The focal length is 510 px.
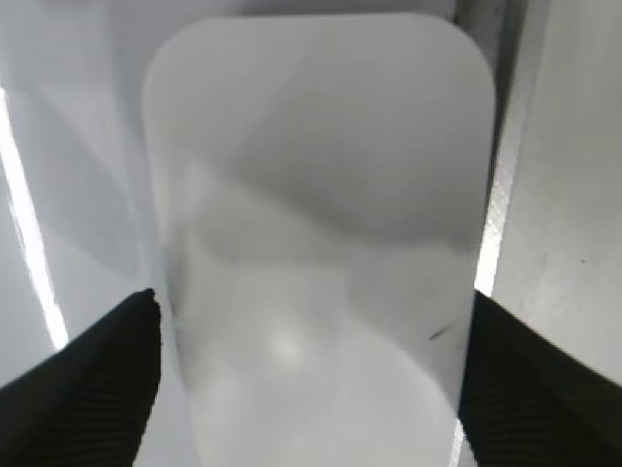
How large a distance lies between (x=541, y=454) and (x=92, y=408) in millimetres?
72

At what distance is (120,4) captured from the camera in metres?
0.103

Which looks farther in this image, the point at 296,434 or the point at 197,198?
the point at 296,434

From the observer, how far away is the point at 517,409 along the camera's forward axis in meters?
0.086

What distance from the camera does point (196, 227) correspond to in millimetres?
99

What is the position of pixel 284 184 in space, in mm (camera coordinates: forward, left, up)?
(94, 5, 9)

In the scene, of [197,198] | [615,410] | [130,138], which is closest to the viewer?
[615,410]

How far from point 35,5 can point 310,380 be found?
98 mm

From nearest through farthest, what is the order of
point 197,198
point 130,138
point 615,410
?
point 615,410 → point 197,198 → point 130,138

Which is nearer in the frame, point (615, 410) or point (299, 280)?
point (615, 410)

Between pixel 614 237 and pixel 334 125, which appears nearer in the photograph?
pixel 334 125

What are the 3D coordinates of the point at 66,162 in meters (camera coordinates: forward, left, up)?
(0.122, 0.059, 0.017)

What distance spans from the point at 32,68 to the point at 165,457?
0.128 metres

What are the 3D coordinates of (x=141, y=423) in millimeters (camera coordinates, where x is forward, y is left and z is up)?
(109, 36, -40)

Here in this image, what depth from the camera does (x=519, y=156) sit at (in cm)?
12.3

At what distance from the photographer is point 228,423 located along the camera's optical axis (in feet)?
0.395

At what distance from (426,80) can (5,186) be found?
0.104 metres

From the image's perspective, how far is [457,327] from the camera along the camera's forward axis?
4.06 inches

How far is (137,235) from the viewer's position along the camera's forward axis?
131mm

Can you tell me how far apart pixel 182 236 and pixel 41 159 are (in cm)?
4.8

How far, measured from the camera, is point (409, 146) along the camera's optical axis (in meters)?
0.089

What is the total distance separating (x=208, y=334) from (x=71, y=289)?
0.054 metres

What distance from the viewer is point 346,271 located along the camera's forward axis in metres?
0.100
